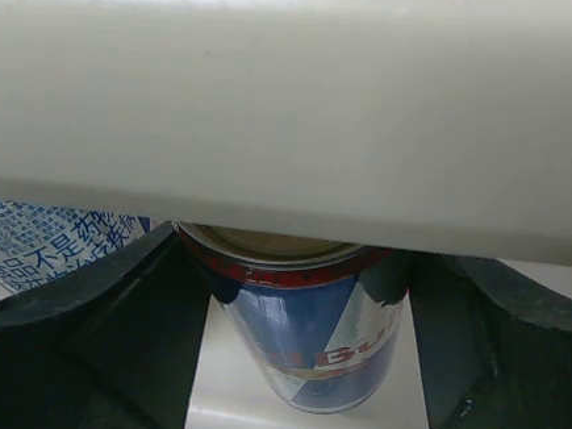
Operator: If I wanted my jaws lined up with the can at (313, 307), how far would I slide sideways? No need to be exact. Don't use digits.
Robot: Three millimetres to the right
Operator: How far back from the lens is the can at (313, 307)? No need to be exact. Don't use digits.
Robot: Ninety-nine millimetres
